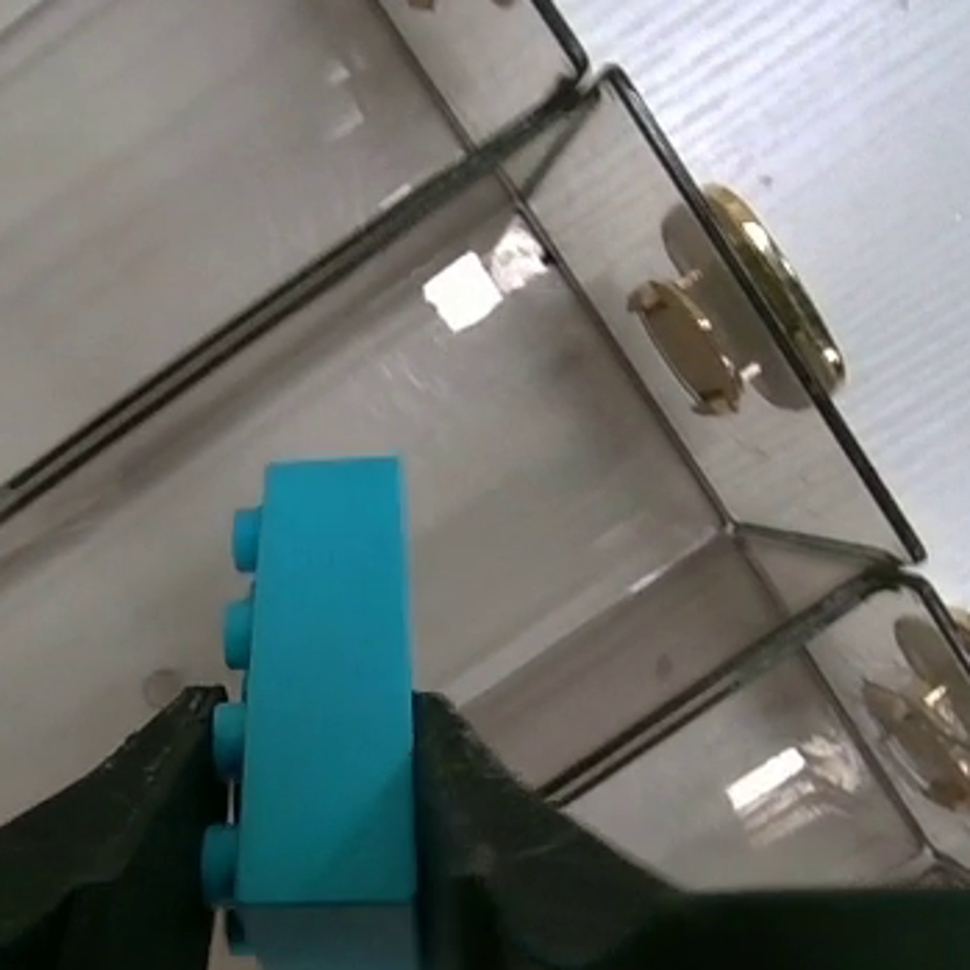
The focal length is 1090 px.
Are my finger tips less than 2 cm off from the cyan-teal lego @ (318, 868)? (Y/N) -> N
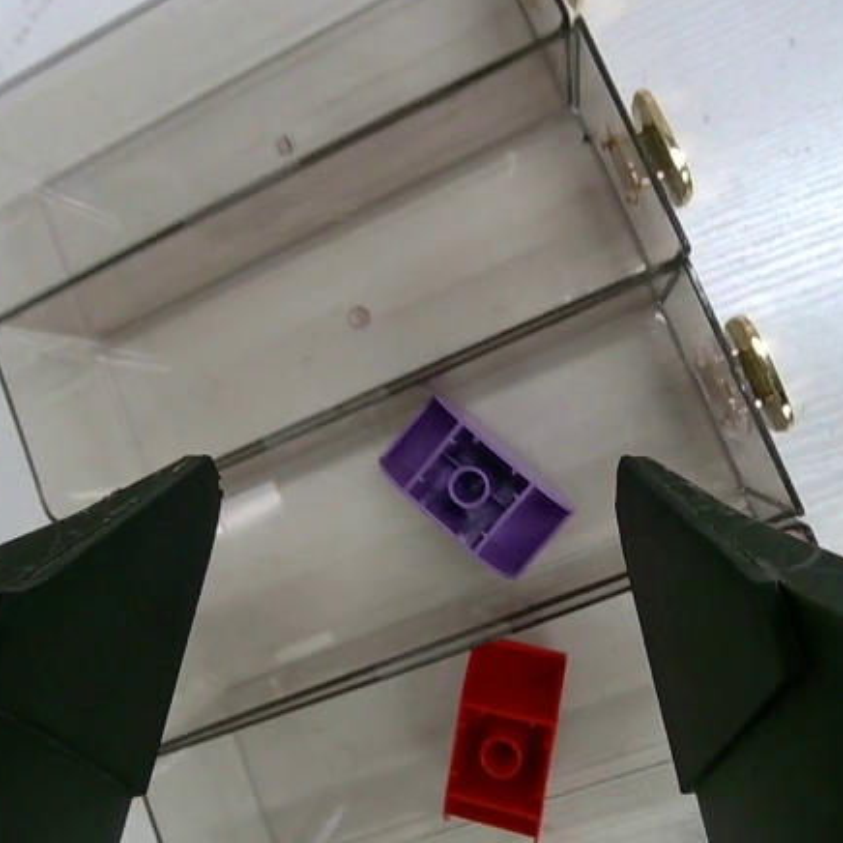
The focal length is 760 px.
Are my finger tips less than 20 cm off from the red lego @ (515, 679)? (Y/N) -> Y
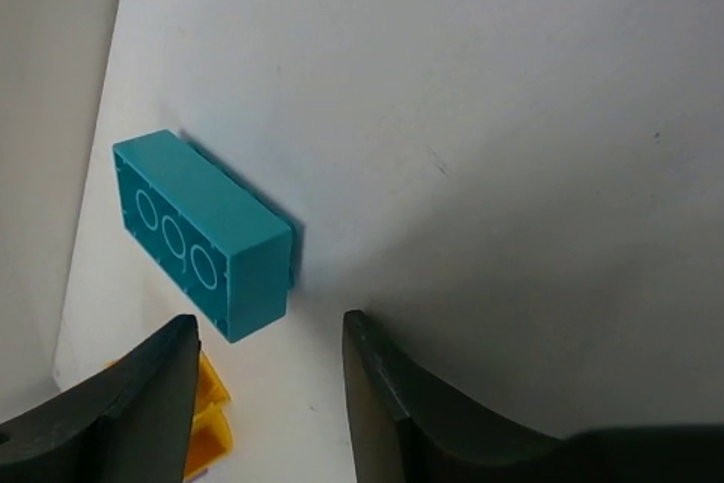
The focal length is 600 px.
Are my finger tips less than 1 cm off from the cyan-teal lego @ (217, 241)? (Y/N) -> N
